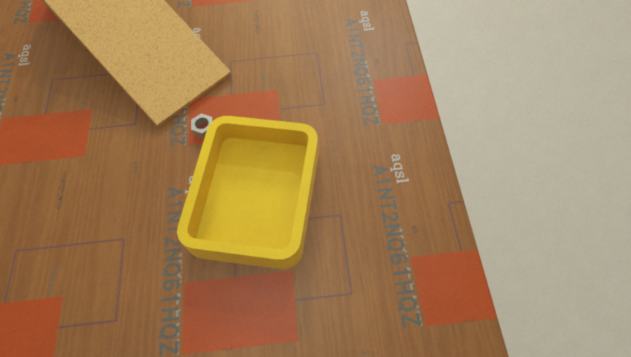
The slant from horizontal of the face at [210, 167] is 90°.
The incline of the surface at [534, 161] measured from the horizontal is 0°.
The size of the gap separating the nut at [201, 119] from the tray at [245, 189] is 0.7 centimetres.
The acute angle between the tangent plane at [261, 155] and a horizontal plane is 0°.
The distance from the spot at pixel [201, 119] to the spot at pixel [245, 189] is 8.5 centimetres.
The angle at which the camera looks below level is 63°.
